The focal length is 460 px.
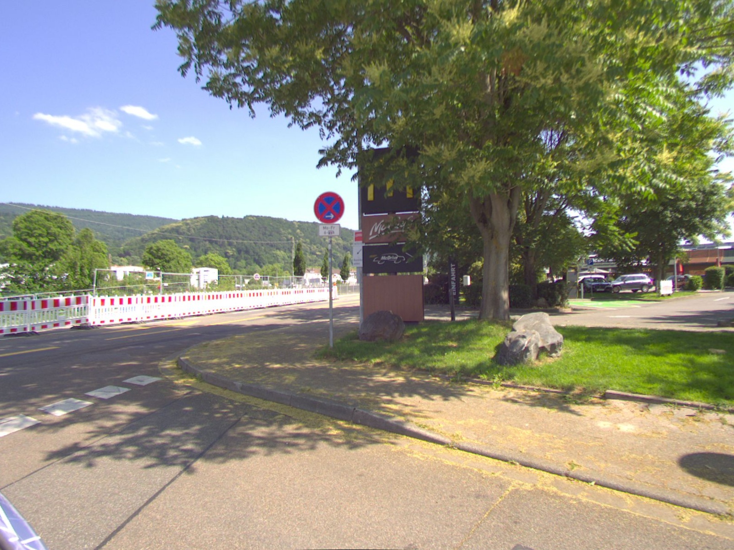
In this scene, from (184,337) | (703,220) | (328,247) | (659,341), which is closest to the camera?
(659,341)

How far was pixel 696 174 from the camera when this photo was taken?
5830 millimetres

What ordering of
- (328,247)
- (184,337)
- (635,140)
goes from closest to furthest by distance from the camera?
(635,140) < (184,337) < (328,247)

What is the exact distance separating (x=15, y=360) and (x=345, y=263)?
5615cm

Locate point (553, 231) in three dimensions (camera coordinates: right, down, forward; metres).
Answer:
(8.58, -1.95, 21.28)

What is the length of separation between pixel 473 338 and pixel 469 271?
88.1ft

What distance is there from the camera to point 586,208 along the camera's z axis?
25.2 m

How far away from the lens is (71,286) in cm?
3360

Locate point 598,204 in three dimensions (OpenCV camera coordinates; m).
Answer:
(11.57, -3.44, 23.20)

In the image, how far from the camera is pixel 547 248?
1989cm

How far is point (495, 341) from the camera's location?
777cm

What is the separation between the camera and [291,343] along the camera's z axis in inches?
383

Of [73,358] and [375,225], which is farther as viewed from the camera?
[375,225]

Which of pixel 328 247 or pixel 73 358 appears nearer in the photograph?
pixel 73 358

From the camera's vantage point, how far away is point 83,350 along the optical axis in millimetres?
9953

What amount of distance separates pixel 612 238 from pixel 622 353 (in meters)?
17.9

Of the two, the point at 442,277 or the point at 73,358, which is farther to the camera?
the point at 442,277

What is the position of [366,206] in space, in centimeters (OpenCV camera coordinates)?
(-1, -163, 1123)

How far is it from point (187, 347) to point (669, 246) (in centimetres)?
3257

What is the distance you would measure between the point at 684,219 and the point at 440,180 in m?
28.1

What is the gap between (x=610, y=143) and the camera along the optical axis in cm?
580

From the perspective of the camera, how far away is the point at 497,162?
244 inches

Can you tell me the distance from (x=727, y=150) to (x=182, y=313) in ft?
63.0
